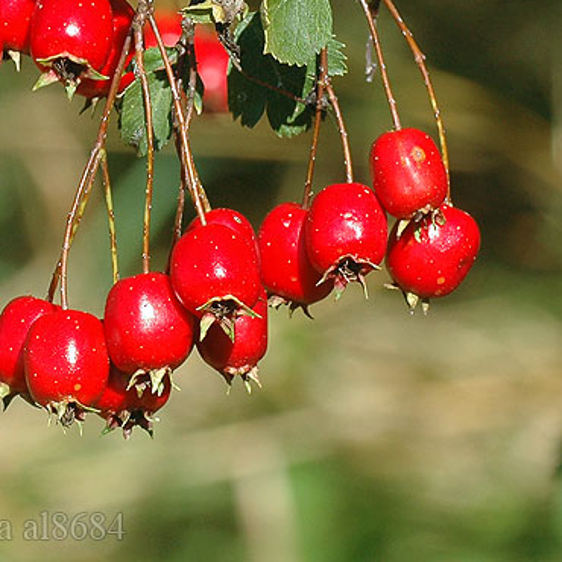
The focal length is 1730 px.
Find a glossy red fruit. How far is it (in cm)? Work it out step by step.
Pixel: (148, 328)
Edges: (138, 274), (157, 392)
Size in the image = √((157 − 138)² + (392 − 274)²) = 120 px
Actual size ≈ 1.5 cm
Depth = focal length × actual size ÷ size in the image = 1730 × 1.5 ÷ 120 = 21.6 cm
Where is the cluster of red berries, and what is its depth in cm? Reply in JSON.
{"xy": [236, 287], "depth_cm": 20.9}
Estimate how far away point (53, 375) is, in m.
0.21
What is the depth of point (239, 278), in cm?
21.0
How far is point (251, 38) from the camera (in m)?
0.23
